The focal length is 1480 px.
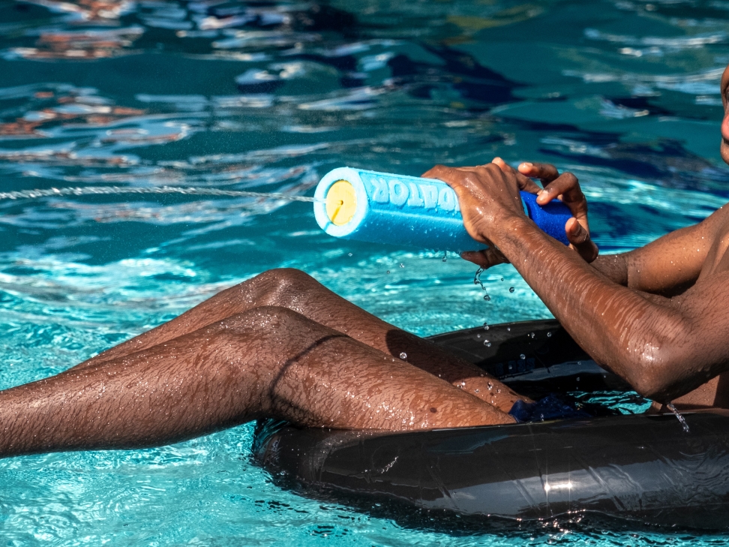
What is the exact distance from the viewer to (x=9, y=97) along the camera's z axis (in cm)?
648

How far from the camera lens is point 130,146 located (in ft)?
19.0

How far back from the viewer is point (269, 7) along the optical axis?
823 centimetres

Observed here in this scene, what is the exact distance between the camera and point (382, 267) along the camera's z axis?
15.5 feet

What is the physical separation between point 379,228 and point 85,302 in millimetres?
1793

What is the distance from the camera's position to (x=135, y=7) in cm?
817

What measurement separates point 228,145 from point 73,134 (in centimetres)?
67

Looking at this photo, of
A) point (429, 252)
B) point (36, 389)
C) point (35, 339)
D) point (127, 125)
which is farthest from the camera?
point (127, 125)

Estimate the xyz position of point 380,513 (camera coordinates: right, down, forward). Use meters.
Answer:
(0.03, 0.45, 2.82)

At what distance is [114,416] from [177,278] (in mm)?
1699

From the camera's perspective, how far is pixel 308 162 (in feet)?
18.4

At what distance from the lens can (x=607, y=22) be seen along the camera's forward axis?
7.69 m

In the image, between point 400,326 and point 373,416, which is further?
point 400,326

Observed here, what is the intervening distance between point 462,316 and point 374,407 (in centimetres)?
133

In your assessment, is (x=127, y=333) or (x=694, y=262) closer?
(x=694, y=262)

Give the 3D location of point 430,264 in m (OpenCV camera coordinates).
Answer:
(0.21, -0.03, 4.75)

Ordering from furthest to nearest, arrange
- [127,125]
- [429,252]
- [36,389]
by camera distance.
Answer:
[127,125]
[429,252]
[36,389]

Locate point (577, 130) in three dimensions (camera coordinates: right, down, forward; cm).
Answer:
(85, -58, 601)

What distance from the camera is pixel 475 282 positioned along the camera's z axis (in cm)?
440

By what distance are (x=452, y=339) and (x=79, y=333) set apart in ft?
3.74

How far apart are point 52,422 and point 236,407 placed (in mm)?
367

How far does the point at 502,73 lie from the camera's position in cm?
683

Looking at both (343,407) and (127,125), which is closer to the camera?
(343,407)
